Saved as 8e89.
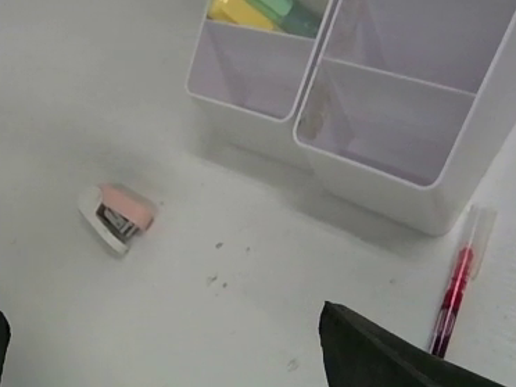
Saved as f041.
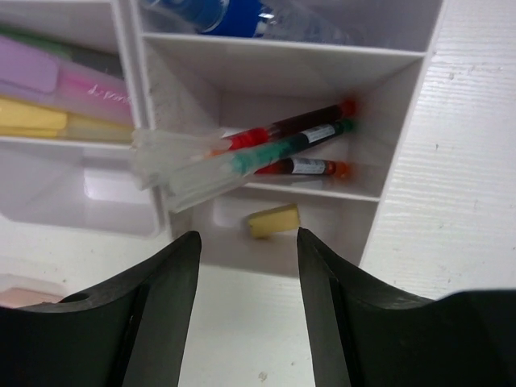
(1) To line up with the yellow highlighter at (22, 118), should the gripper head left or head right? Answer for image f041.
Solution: left
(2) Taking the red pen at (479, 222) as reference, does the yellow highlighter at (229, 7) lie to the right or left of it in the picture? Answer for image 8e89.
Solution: left
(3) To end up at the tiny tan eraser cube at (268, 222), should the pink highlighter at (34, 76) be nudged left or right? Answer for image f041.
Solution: right
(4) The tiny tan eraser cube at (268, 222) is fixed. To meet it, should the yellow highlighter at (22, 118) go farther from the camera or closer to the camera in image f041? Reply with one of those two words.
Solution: farther
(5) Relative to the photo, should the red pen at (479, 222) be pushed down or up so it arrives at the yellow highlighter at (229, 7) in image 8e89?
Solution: up
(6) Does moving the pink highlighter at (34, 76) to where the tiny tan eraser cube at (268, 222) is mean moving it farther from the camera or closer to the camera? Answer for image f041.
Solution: farther
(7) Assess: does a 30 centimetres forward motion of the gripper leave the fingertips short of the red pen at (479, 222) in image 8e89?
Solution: no
